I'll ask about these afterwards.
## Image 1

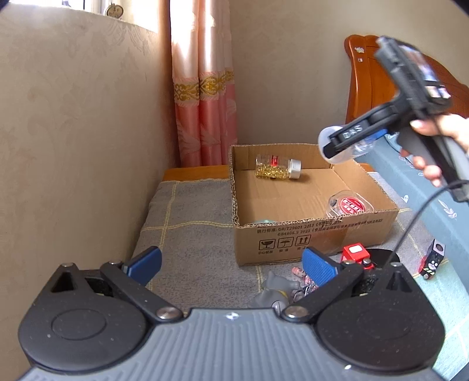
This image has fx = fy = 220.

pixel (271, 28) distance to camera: 924 mm.
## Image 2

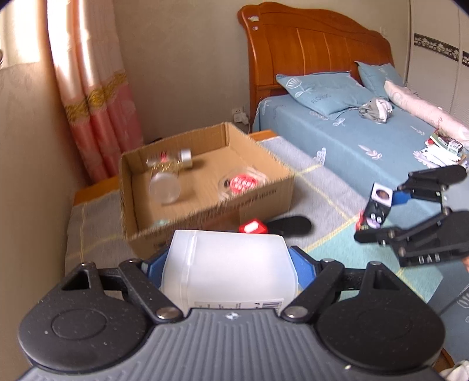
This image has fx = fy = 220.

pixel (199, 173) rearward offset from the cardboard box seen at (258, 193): 140 mm.
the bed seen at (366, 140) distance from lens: 774 mm.
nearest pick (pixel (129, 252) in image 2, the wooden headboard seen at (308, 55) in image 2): Pixel (129, 252) in image 2.
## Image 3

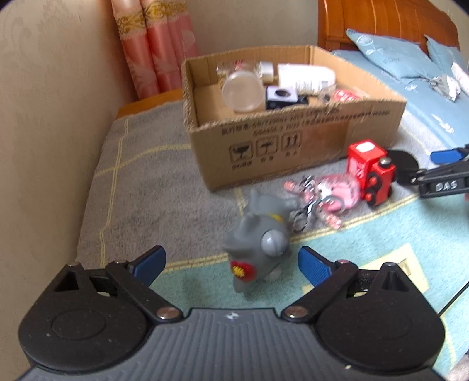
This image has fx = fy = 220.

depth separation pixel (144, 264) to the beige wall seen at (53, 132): 85 mm.
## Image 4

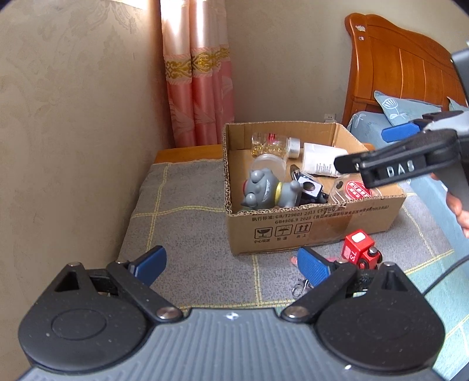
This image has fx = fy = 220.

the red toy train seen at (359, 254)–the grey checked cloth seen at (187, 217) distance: 238 mm.
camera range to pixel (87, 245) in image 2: 317 mm.
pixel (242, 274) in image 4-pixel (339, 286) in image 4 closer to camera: Pixel (339, 286) in image 4.
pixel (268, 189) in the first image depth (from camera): 416 mm.
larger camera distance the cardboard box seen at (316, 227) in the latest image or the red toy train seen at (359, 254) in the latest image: The cardboard box.
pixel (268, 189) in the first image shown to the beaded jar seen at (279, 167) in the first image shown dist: 51 mm.
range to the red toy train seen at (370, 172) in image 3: 166 mm.
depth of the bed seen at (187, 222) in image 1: 357 mm.
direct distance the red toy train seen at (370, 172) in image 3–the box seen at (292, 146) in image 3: 77 mm.
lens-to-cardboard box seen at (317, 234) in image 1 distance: 263 mm.
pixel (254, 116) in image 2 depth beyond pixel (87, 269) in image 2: 1228 mm.
